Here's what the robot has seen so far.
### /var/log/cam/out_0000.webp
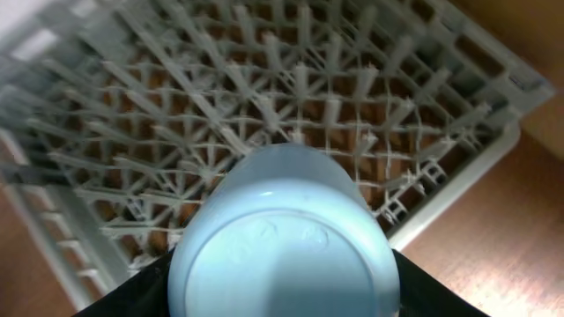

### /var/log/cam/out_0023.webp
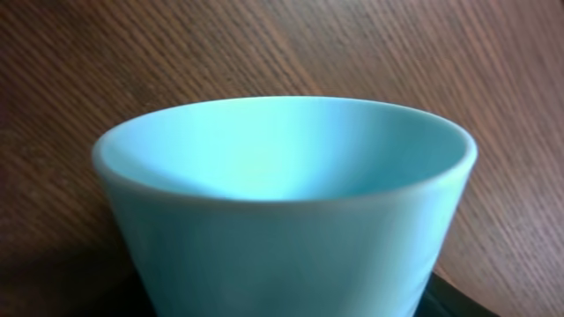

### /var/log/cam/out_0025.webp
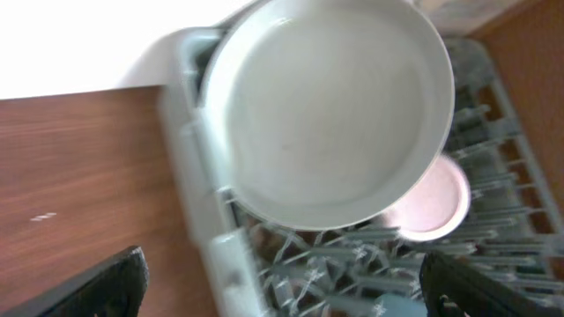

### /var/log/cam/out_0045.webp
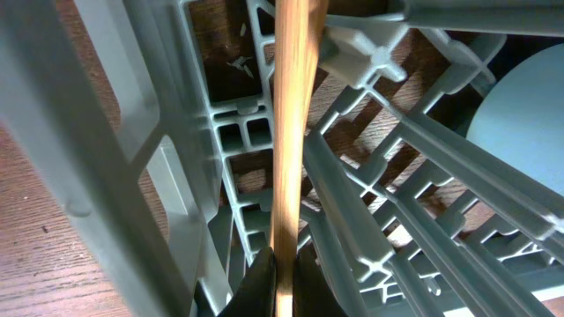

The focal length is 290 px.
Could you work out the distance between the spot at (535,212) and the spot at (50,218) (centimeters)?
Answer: 22.8 centimeters
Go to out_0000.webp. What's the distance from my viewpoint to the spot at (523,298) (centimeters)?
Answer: 33.0 centimeters
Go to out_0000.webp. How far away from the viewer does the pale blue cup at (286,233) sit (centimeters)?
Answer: 6.9 centimeters
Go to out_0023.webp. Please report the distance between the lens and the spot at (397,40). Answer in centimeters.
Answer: 10.5 centimeters
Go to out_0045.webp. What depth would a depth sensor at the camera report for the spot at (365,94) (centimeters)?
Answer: 15.1 centimeters
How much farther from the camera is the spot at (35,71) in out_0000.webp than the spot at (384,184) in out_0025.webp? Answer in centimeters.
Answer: 13.0 centimeters
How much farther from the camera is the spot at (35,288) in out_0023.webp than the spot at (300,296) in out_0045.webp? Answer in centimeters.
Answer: 4.3 centimeters
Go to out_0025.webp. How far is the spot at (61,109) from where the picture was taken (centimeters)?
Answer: 27.0 centimeters
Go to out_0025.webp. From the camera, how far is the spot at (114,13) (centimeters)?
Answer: 18.3 centimeters
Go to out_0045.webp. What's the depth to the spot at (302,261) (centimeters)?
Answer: 8.1 centimeters
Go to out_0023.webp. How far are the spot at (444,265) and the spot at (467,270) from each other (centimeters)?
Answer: 1.3 centimeters
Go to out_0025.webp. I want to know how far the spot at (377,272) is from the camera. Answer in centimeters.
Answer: 35.3 centimeters
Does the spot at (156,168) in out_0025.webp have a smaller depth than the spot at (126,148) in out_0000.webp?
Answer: Yes
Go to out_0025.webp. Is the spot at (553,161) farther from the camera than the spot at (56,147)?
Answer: Yes
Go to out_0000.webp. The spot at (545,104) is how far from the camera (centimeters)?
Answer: 36.5 centimeters
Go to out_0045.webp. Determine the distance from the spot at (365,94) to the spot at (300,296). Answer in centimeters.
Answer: 11.4 centimeters
